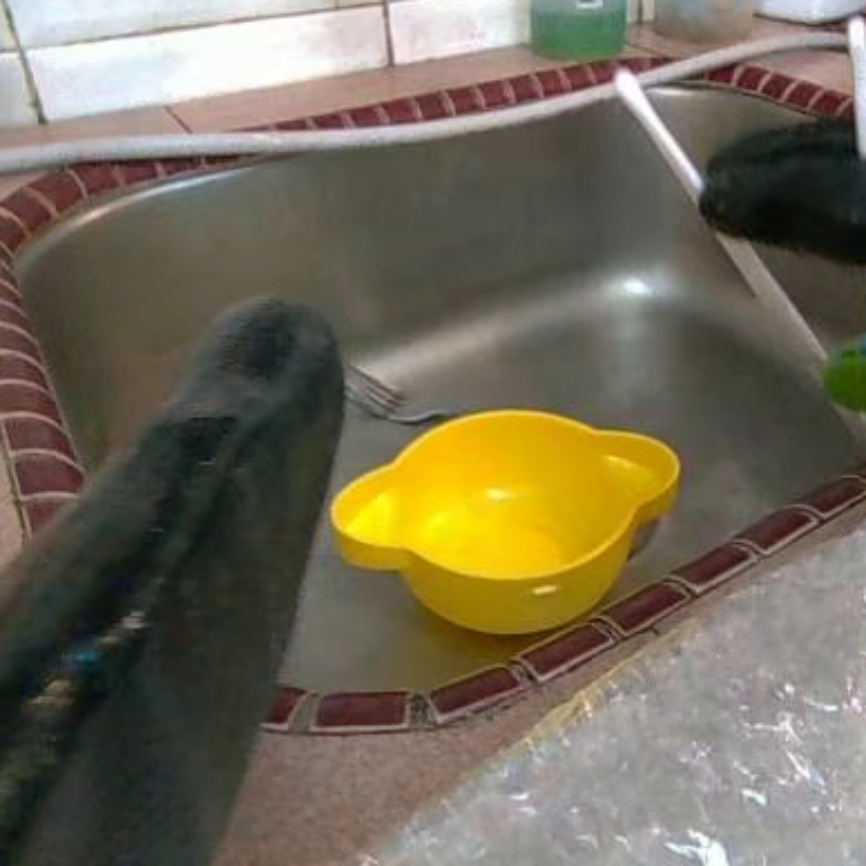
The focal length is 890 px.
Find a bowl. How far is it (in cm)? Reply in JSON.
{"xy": [507, 514], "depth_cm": 38.5}
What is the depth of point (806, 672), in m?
0.13
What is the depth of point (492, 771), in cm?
11.0
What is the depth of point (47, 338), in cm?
32.3
